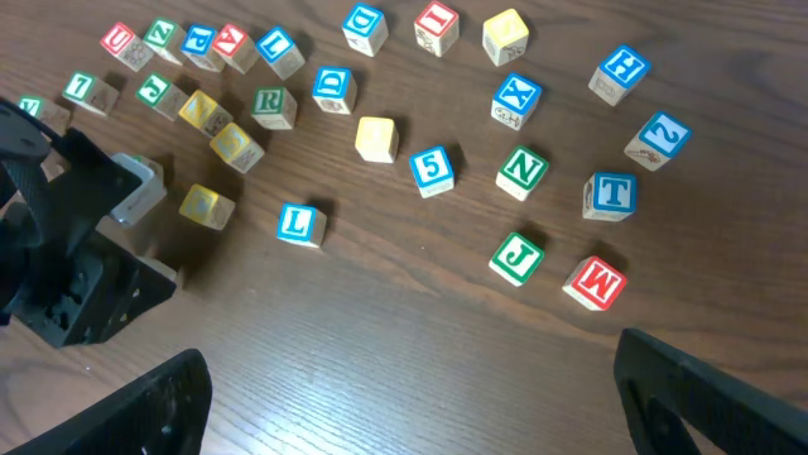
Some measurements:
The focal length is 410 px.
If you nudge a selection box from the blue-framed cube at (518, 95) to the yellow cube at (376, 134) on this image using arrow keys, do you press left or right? Left.
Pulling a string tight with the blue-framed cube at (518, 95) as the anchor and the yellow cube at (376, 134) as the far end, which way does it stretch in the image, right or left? Left.
